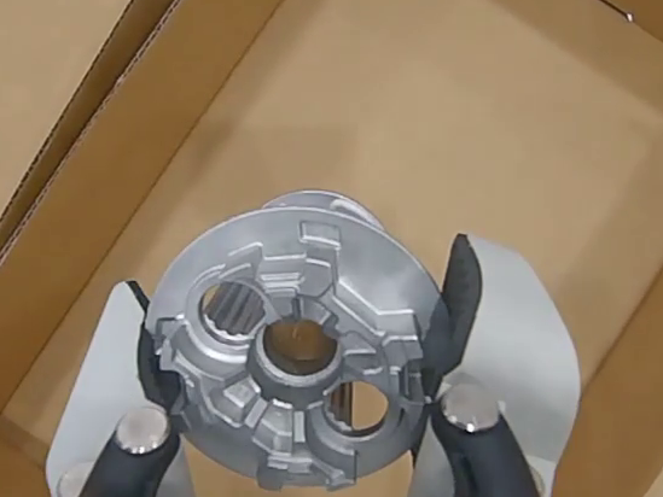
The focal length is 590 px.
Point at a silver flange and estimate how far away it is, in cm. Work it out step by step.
Location: (295, 303)
Opposite edges: (245, 213), (360, 475)
Size in pixels = sqrt((360 - 245)**2 + (475 - 213)**2) = 286 px
Actual size ~ 5.6 cm
Distance from the camera = focal length * actual size / size in pixels = 590 * 5.6 / 286 = 11.6 cm
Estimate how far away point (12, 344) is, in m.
0.23
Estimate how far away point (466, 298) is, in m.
0.10
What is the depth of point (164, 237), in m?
0.26
